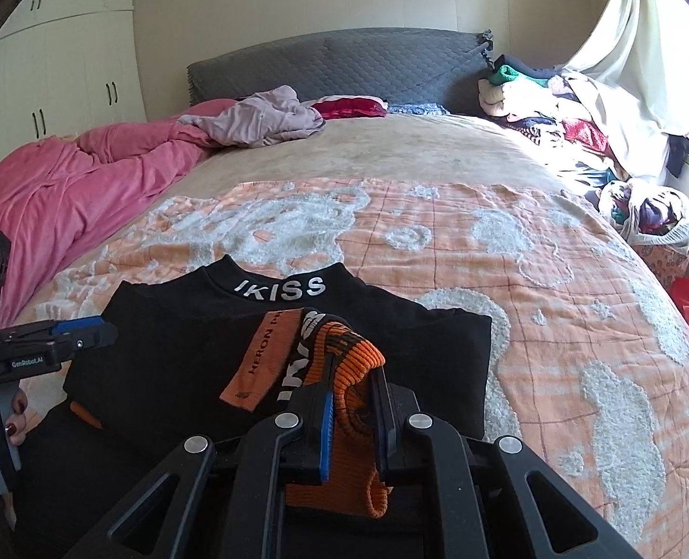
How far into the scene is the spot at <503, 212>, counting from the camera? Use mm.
The z-distance from the camera to the spot at <503, 212> is 411 mm.
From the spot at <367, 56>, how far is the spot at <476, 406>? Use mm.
The straight-line distance between the spot at <367, 56> and the spot at <476, 406> is 2013 mm.
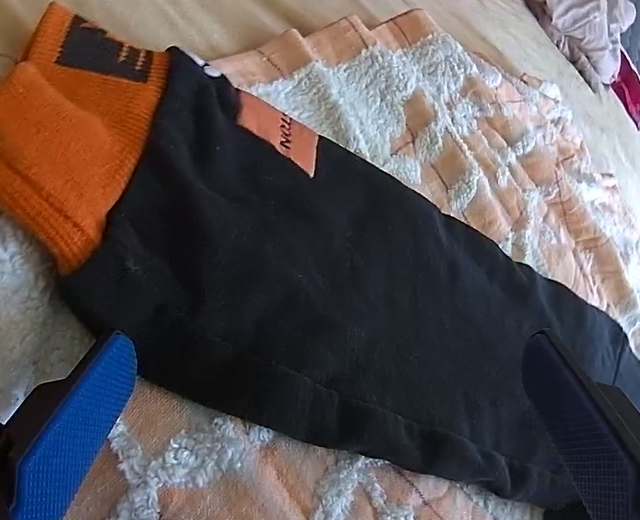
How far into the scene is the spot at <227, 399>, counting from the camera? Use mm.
The z-distance from the camera to the spot at <227, 399> is 134 mm.
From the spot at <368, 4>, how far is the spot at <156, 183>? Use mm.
The straight-line distance between the spot at <368, 4> and the spot at <156, 183> is 278 mm.
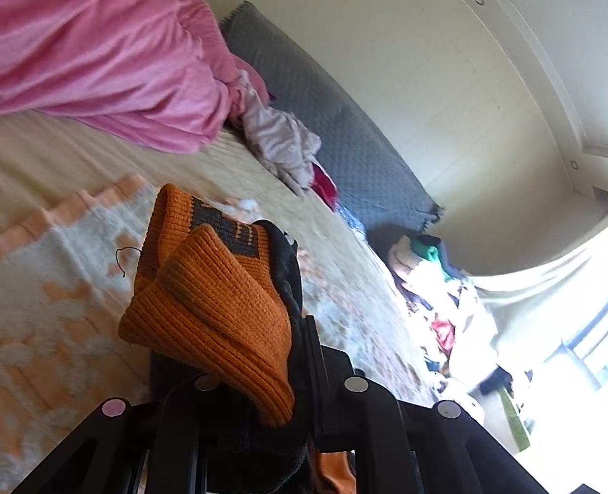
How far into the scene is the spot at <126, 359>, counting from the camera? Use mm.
The z-distance from the camera to the spot at <126, 359> is 184 mm.
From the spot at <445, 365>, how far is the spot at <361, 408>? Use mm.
The straight-line distance between the spot at <445, 365> and the spot at <361, 408> is 2140 mm.
